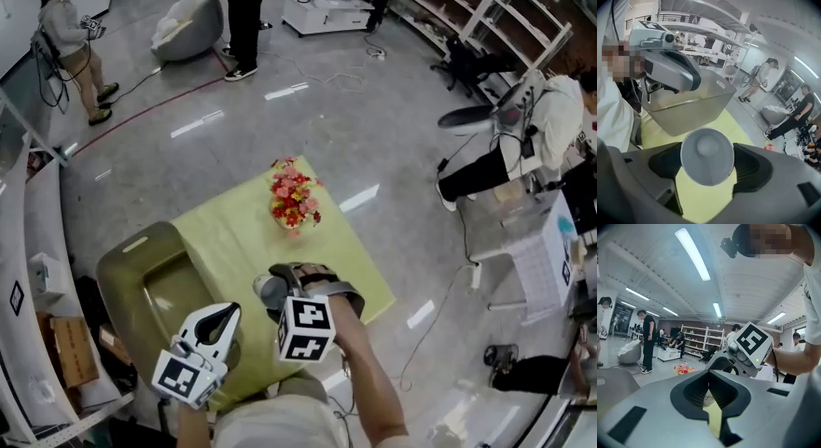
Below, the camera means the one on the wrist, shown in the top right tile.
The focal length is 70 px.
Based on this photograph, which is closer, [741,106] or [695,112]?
[695,112]

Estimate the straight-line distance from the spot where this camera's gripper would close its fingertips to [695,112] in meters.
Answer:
0.148

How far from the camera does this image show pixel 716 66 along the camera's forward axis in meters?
3.602

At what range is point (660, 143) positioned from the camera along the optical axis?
0.929 ft

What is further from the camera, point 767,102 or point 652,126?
point 767,102

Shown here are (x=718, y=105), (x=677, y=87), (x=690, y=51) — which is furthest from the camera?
(x=690, y=51)

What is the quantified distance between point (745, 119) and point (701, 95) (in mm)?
1629

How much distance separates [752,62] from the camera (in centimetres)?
394.5

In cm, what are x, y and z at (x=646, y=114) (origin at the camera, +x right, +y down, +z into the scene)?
(-41.3, 2.0, 34.6)

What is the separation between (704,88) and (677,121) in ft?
1.145

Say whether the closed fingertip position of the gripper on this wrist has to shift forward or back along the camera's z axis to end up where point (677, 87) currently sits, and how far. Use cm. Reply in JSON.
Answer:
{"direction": "back", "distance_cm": 2.8}

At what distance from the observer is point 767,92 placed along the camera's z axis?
165.88 inches

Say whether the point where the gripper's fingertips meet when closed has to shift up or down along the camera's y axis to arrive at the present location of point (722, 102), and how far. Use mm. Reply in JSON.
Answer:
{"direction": "up", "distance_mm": 93}

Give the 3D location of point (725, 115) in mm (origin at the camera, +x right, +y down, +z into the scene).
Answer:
(131, 26, 506)

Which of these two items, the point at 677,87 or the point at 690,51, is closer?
the point at 677,87

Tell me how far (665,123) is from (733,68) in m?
2.076

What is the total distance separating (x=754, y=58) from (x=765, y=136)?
18.462 feet

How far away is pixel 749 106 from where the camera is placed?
7.047 feet

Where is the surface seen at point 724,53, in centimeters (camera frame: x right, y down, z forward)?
(41.3, -152.9, 139.0)

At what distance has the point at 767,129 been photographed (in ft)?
5.383

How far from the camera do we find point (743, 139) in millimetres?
410

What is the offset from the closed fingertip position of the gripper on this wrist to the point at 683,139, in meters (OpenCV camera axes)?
(-0.129, 0.095, 0.227)

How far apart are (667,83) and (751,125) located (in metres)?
2.032

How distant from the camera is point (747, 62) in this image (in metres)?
4.266

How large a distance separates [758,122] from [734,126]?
1.935m

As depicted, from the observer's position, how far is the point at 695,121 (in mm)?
308

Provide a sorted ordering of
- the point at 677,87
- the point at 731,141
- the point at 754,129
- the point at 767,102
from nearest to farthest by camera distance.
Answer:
the point at 677,87
the point at 731,141
the point at 754,129
the point at 767,102
